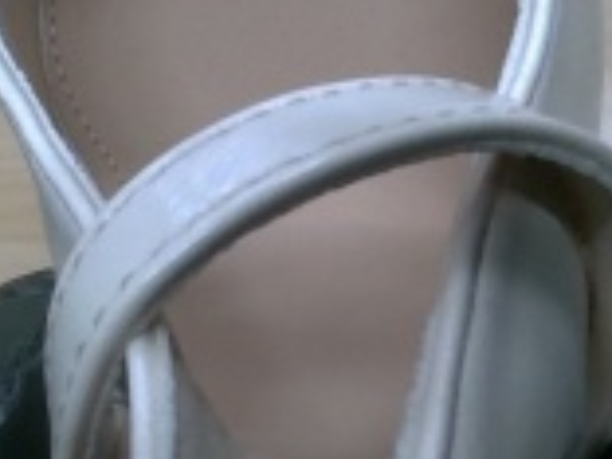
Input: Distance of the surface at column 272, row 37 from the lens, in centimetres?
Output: 10.7 cm
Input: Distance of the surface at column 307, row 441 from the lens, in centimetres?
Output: 9.7 cm
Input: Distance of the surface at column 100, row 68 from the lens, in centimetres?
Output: 10.9 cm
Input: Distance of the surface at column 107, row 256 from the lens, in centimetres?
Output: 7.1 cm
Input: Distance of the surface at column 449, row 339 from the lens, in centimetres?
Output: 6.7 cm
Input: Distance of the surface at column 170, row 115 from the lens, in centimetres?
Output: 10.8 cm
